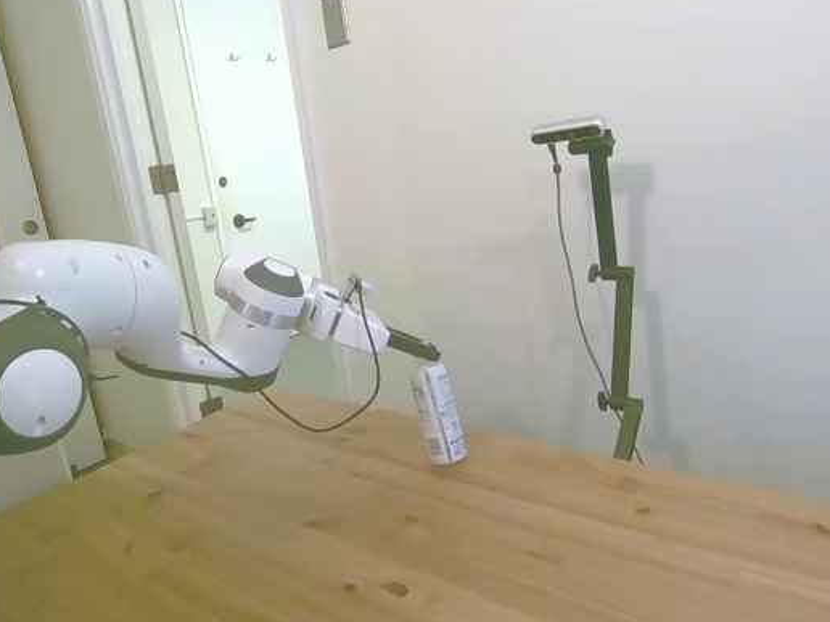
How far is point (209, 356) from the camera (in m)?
0.823
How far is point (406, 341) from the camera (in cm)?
96.4
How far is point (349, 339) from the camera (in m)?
0.885
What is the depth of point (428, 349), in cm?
97.7
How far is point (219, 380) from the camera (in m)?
0.828
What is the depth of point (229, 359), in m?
0.843
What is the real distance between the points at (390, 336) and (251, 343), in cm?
21.9
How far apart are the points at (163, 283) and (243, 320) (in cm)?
17.3
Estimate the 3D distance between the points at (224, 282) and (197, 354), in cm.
13.9
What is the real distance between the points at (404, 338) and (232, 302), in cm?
26.7
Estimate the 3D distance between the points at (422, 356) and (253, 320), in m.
0.281
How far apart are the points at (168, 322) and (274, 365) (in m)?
0.206
